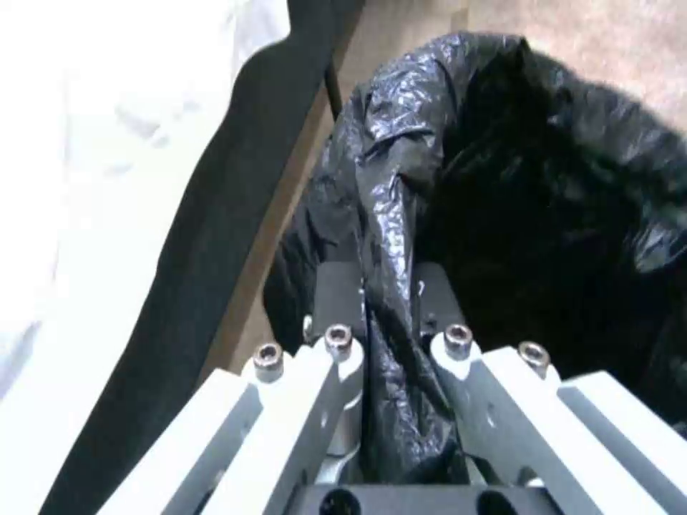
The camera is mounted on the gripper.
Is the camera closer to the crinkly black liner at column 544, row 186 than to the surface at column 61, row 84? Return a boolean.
False
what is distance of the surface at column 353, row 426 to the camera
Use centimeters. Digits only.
9.3
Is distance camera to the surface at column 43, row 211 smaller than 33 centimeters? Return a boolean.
True
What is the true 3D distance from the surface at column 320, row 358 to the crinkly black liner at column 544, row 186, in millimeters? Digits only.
146
